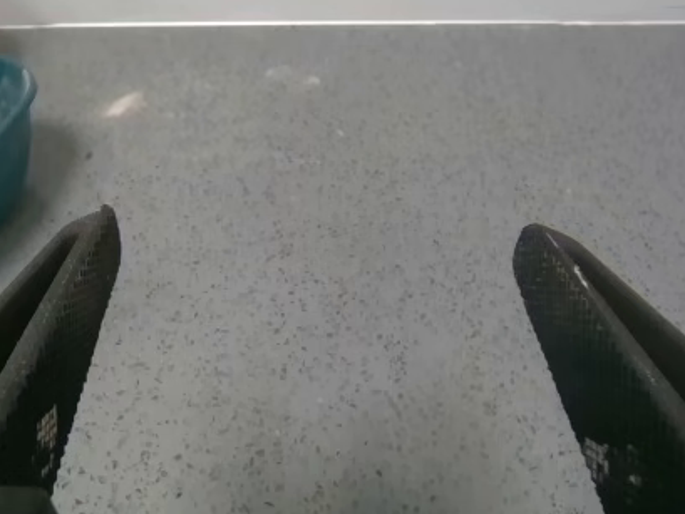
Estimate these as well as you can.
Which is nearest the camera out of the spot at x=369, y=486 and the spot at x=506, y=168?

The spot at x=369, y=486.

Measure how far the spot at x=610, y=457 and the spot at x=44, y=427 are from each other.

0.090 metres.

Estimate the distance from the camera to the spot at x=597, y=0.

0.616 metres.

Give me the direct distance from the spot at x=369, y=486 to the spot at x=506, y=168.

0.274 metres.

